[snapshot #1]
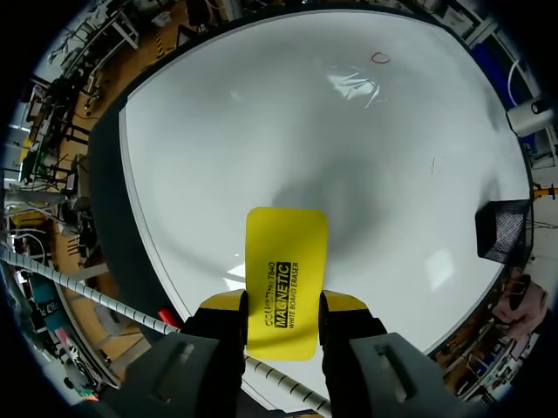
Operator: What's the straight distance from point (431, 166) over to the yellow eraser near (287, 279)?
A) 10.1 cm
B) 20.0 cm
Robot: B
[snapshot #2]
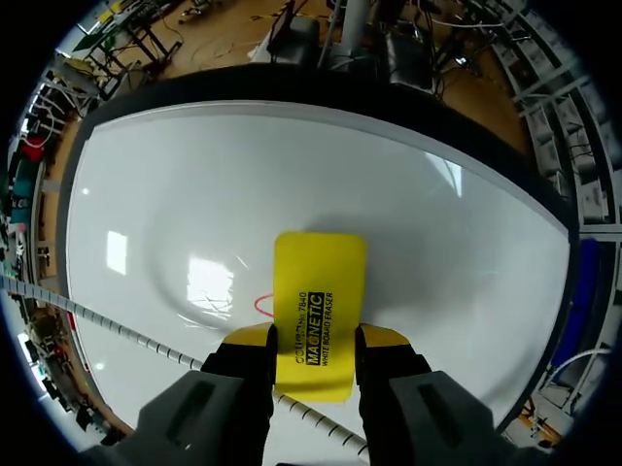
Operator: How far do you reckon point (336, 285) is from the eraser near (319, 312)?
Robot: 1.5 cm.
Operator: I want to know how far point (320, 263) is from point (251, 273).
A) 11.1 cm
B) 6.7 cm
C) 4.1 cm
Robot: B
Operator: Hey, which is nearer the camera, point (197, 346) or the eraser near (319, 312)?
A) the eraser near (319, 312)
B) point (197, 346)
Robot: A
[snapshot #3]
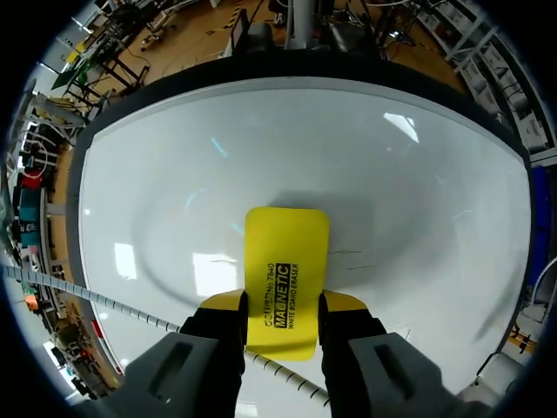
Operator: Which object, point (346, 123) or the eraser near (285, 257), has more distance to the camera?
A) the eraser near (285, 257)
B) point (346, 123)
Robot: B
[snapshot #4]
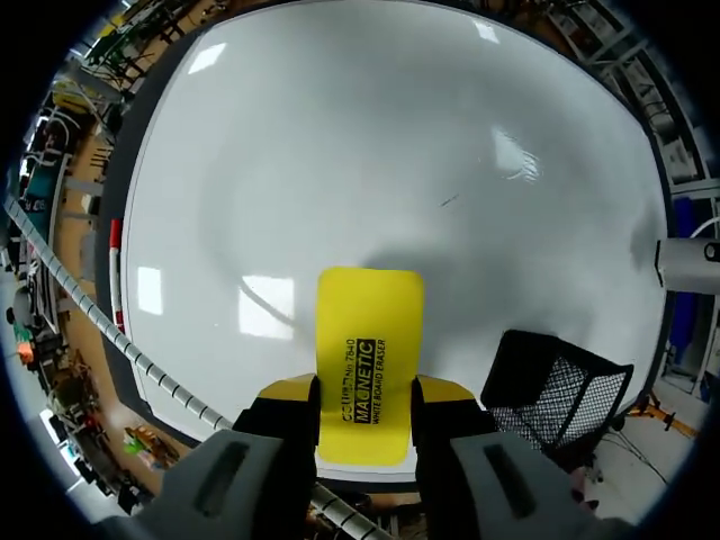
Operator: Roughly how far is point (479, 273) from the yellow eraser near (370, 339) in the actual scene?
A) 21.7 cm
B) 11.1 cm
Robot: B
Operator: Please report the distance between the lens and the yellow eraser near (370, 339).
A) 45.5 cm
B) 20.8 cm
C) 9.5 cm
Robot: C
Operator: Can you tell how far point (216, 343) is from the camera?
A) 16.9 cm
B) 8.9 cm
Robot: A
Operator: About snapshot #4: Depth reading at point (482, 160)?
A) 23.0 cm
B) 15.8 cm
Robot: B
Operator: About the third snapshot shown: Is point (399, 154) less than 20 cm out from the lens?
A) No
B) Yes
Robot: B
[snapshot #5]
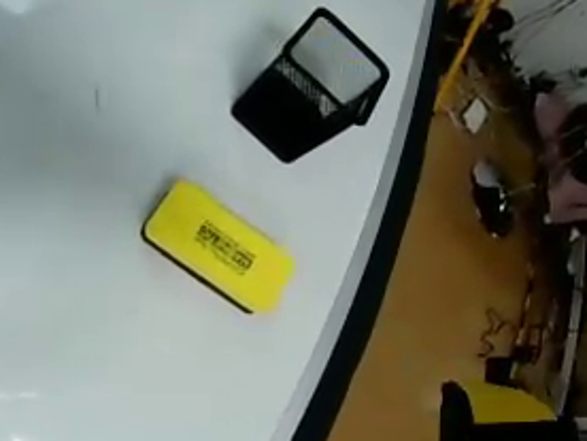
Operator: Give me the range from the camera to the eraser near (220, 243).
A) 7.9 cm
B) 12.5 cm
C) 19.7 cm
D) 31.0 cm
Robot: D
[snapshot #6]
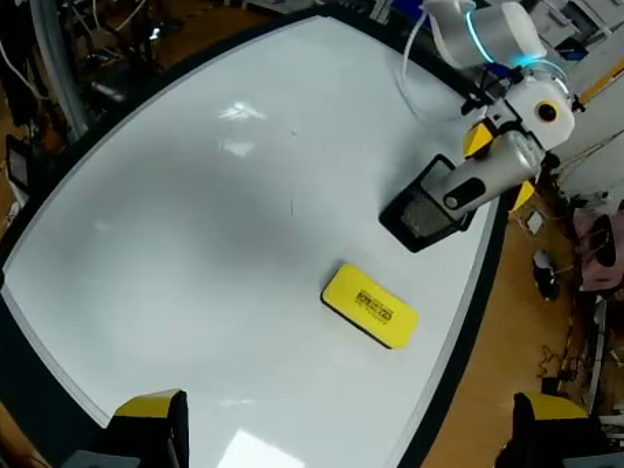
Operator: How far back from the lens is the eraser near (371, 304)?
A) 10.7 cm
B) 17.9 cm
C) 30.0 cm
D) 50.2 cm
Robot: C
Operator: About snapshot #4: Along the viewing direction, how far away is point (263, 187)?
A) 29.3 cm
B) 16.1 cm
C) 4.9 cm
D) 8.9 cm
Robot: B
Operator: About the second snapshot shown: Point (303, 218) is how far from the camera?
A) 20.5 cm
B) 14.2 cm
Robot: B
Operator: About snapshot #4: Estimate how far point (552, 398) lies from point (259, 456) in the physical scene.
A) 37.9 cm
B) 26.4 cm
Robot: B
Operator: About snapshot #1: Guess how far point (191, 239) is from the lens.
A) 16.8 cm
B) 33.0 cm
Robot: A
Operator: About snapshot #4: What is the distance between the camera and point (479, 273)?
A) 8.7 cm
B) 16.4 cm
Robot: B
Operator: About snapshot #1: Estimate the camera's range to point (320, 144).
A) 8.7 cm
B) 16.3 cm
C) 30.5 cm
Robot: B
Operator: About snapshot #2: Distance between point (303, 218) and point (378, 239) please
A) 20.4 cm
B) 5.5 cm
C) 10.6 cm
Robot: B
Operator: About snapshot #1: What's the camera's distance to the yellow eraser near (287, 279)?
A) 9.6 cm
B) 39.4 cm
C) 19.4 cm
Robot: A
